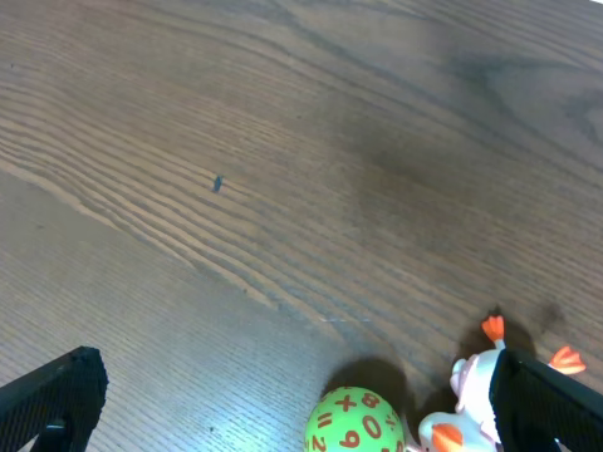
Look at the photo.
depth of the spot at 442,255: 0.323 metres.
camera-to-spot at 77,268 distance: 0.352 metres.
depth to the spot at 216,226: 0.347 metres.
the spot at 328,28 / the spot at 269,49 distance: 0.058 metres.
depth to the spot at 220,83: 0.376 metres.
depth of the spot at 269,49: 0.378 metres.
